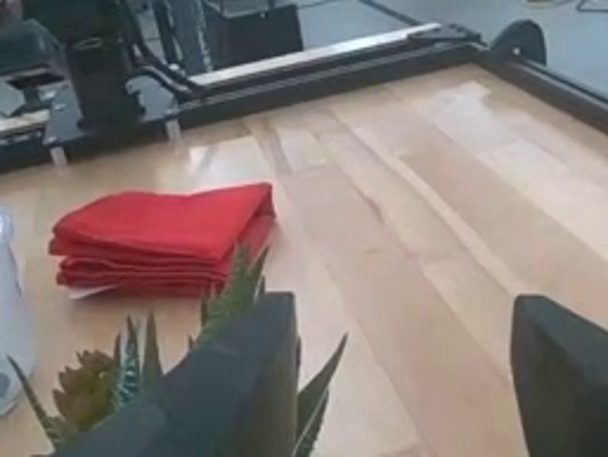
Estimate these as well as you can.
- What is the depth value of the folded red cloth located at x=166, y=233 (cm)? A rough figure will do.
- Somewhere near 49 cm.
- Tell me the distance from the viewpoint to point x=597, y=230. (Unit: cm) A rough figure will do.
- 47 cm, roughly.
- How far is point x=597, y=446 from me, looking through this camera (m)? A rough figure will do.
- I'd say 0.08 m.
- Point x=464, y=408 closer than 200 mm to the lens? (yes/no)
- No.
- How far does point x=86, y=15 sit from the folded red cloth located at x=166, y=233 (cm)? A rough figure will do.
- Roughly 28 cm.
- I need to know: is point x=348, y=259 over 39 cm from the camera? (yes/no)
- Yes.
